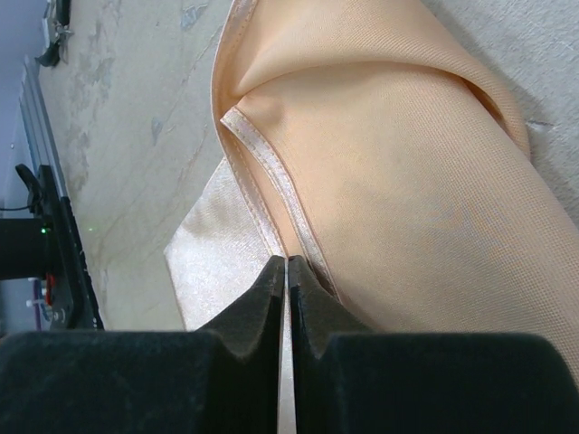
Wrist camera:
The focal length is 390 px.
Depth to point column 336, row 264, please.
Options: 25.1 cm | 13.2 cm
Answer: 13.2 cm
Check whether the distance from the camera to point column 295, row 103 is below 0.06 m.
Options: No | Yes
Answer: No
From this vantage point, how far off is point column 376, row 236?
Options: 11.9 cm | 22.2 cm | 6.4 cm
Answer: 11.9 cm
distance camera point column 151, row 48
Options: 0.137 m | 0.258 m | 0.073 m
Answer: 0.258 m
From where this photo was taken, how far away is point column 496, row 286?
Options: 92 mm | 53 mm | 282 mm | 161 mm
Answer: 92 mm
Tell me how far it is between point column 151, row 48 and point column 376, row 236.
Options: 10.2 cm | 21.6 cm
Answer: 21.6 cm
